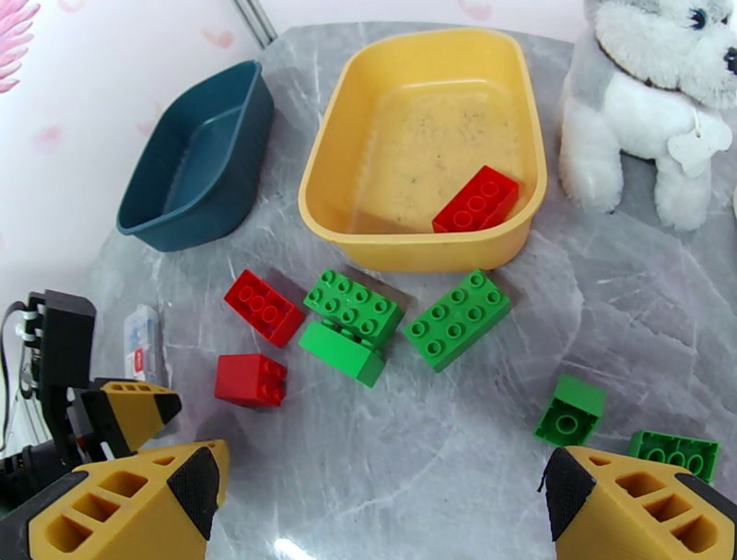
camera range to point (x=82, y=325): 148 mm
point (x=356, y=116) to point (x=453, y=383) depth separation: 91 mm
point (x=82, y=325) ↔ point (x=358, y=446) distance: 182 mm
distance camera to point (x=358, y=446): 237 mm
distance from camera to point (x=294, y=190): 357 mm
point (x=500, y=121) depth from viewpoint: 317 mm
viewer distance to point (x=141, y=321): 326 mm
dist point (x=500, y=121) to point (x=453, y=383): 232 mm
